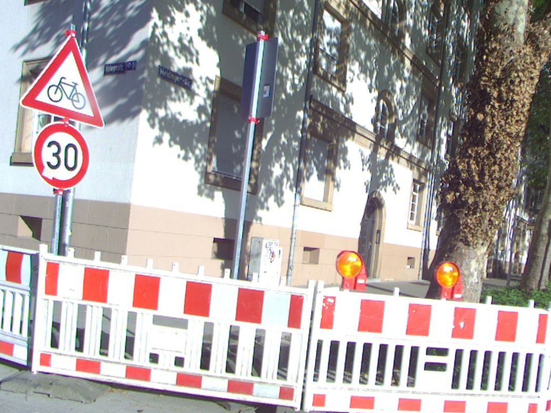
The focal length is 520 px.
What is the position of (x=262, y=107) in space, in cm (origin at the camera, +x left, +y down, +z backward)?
(10, -77, -436)

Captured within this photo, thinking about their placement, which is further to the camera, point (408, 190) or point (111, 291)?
point (408, 190)

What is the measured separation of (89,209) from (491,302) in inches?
332

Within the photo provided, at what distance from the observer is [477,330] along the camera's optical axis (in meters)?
4.11

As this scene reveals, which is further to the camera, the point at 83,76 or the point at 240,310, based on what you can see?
the point at 83,76

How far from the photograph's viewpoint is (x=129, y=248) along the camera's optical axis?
29.2ft

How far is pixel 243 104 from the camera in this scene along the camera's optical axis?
4559mm

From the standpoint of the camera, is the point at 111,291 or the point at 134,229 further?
the point at 134,229

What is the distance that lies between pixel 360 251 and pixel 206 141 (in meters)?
7.36

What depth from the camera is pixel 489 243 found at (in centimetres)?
636

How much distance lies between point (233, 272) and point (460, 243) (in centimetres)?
579

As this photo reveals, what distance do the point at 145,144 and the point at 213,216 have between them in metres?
2.09

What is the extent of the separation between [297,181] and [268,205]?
1.29 m

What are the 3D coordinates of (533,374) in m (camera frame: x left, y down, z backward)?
(-2.58, 1.62, -4.90)

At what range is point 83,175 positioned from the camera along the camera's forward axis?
17.0 feet

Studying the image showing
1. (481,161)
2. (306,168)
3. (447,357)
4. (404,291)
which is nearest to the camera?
(447,357)

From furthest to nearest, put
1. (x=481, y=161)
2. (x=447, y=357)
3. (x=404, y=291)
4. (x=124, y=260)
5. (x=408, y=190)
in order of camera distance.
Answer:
(x=408, y=190) → (x=404, y=291) → (x=124, y=260) → (x=481, y=161) → (x=447, y=357)

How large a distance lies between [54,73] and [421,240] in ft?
57.1

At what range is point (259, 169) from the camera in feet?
37.8

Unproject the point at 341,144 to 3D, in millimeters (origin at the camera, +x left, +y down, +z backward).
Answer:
(-1856, -1644, -14573)

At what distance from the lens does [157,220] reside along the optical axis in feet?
30.6

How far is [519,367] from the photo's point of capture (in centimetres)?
504

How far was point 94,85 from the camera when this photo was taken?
17.4 ft
